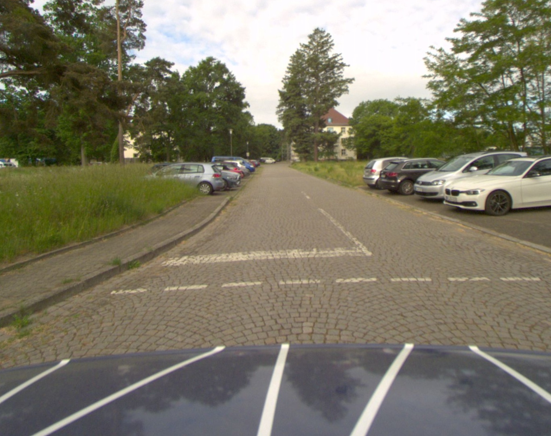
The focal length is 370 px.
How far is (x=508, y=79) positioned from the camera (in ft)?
60.2

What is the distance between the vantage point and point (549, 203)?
29.8ft

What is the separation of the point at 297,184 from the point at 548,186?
14206mm

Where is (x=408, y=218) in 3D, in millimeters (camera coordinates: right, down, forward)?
(3670, -12, 10158)

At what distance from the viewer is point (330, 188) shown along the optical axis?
19615mm

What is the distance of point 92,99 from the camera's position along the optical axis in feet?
47.4

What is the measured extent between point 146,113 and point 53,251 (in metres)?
61.8

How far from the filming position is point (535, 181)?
8.88 m

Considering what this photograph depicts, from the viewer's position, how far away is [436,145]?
18.7 m

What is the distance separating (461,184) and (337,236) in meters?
4.65

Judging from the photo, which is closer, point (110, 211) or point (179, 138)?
point (110, 211)

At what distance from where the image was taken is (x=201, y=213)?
446 inches

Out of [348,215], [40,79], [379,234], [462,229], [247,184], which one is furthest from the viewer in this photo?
[247,184]

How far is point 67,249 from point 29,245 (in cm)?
58

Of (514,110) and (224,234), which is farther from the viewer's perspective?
(514,110)

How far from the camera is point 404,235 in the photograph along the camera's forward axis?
7.94 m

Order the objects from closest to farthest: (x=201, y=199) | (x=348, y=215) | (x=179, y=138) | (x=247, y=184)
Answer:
(x=348, y=215) < (x=201, y=199) < (x=247, y=184) < (x=179, y=138)

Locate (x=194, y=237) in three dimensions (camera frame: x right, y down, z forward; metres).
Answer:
(-1.79, 0.38, 8.30)

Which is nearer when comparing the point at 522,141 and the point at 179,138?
the point at 522,141

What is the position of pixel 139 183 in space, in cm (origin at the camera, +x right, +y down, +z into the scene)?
(-398, -104, 1085)

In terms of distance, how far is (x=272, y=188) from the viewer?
20.5 m

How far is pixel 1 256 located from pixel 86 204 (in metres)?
2.21

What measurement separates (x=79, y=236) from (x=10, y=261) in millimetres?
1273
